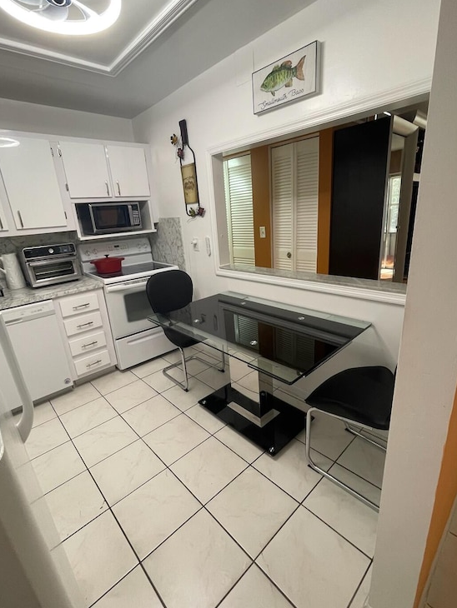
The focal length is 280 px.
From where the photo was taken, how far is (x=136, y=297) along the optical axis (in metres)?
2.78

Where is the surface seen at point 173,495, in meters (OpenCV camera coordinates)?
(-0.30, 1.05, 1.55)

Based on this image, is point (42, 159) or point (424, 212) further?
point (42, 159)

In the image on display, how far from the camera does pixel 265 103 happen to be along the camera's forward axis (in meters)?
1.86

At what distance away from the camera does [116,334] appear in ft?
8.88

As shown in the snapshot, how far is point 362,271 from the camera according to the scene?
2.76m

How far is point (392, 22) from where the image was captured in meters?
1.32

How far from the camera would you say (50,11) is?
1.36 m

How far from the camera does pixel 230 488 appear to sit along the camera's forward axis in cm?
156

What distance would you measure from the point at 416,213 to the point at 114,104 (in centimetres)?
316

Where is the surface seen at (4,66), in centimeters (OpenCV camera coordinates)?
(-154, -163, 194)

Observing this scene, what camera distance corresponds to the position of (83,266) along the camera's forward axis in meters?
2.94

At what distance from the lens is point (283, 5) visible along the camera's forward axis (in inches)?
61.2

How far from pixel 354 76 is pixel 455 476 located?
197 cm

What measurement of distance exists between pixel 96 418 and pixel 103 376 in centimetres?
66

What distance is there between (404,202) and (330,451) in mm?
2513

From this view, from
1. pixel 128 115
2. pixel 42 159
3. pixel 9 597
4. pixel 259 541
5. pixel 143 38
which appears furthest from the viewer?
pixel 128 115

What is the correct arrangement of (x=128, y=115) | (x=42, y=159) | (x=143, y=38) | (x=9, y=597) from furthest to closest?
(x=128, y=115), (x=42, y=159), (x=143, y=38), (x=9, y=597)

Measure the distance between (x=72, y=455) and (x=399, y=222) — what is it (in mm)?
3542

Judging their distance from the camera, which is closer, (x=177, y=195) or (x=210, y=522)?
(x=210, y=522)

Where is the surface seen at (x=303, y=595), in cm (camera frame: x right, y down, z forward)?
(30, 116, 111)

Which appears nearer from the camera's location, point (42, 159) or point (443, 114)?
point (443, 114)

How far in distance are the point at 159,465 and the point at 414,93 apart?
2427 mm
